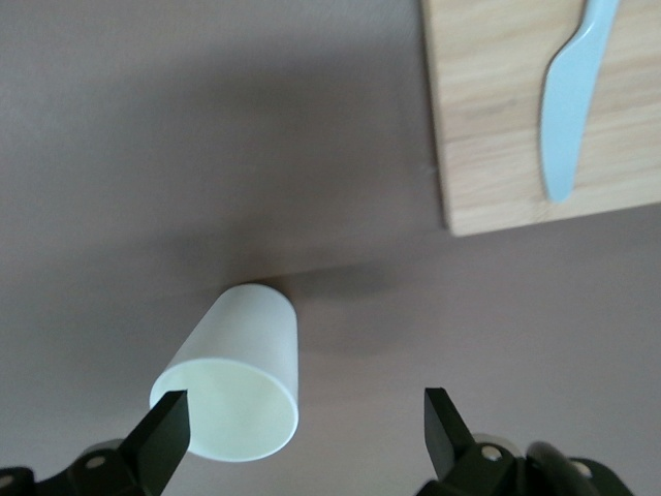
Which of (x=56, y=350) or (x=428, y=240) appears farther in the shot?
(x=56, y=350)

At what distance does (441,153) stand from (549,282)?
11.8 centimetres

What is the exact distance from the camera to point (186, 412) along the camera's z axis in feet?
0.484

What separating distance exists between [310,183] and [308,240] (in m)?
0.037

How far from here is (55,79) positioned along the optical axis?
8.11 inches

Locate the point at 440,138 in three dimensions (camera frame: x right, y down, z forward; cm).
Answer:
(5.6, -5.7, 20.7)

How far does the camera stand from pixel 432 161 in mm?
221

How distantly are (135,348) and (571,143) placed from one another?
30.8cm

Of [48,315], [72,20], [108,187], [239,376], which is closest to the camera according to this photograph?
[72,20]

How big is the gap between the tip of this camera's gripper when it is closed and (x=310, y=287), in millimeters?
105

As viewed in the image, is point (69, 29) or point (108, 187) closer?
point (69, 29)

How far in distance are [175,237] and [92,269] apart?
2.53 inches

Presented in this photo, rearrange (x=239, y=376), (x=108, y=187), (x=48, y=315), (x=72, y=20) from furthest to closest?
(x=48, y=315) > (x=239, y=376) > (x=108, y=187) > (x=72, y=20)

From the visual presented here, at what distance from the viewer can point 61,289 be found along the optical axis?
0.880 ft

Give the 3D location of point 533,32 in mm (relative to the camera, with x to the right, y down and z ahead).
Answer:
(92, -99, 181)

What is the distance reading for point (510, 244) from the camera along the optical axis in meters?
0.243

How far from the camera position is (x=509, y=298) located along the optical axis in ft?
0.857

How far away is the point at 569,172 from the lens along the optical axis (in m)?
0.208

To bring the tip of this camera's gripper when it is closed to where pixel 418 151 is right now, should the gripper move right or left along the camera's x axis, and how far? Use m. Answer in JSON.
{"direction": "right", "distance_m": 0.058}

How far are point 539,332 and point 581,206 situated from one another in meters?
0.099

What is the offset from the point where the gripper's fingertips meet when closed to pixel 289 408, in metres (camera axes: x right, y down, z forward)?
(-0.013, 0.027, 0.053)

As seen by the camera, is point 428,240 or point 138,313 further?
point 138,313

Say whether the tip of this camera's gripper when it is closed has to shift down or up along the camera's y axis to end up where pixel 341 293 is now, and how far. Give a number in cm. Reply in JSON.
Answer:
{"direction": "up", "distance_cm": 3.1}

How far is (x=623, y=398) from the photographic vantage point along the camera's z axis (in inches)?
11.84

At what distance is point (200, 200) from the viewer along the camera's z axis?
9.29 inches

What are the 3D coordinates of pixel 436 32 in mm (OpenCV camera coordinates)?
(48, -100, 182)

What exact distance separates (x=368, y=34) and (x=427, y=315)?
174 millimetres
